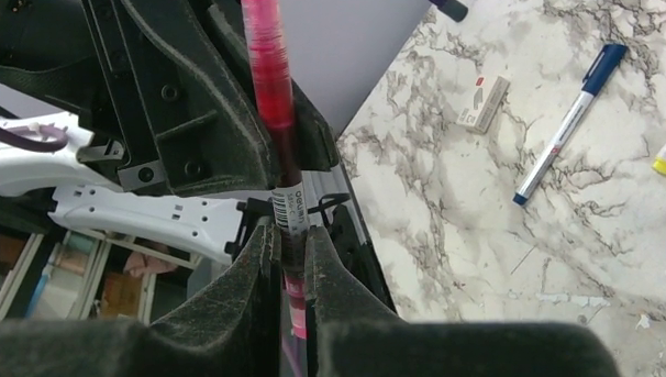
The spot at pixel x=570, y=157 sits 37.2 cm from the camera.
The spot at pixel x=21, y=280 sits 217.8 cm from the camera.
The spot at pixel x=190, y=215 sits 49.1 cm from the camera.
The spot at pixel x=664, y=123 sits 31.9 cm from the camera.
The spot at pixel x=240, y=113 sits 13.2 cm from the camera.
